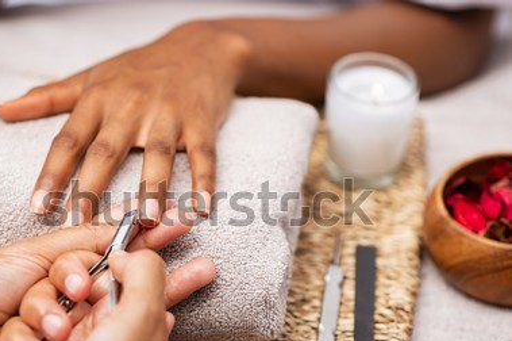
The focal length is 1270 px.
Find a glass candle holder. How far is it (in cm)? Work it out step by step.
Location: (369, 118)
Edges: (361, 187), (377, 53)
Size in pixels = √((377 - 361)² + (187 - 53)²) = 135 px
True size ≈ 10.3 cm
Depth = focal length × true size / size in pixels = 1270 × 10.3 / 135 = 96.9 cm
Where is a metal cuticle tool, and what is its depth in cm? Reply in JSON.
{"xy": [327, 322], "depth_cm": 87.0}
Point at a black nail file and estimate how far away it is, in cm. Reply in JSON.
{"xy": [364, 311], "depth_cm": 87.8}
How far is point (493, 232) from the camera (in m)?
0.868
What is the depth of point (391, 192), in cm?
98.4
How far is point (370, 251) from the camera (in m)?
0.922
